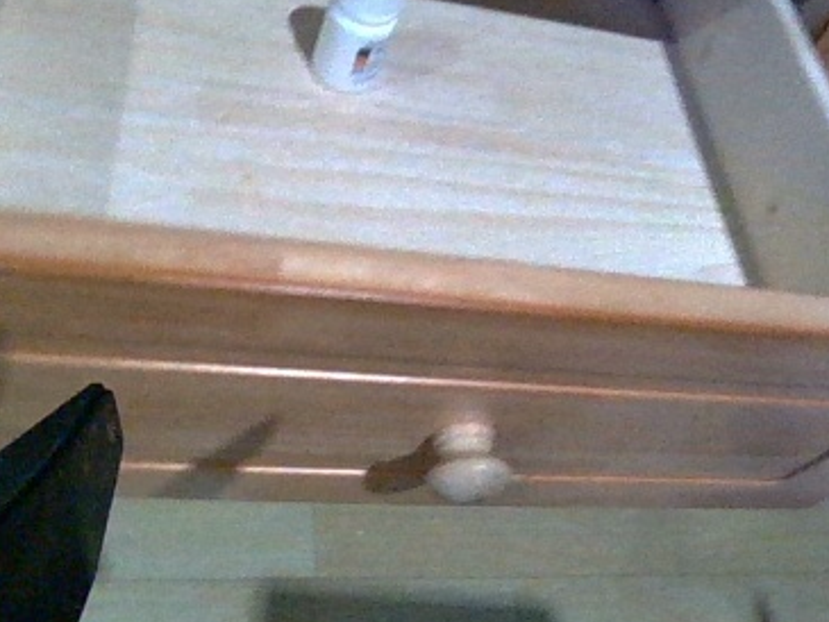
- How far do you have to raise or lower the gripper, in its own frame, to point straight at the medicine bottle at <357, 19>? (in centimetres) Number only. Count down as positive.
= 4.1
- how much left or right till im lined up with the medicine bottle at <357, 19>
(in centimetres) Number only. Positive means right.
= -2.4
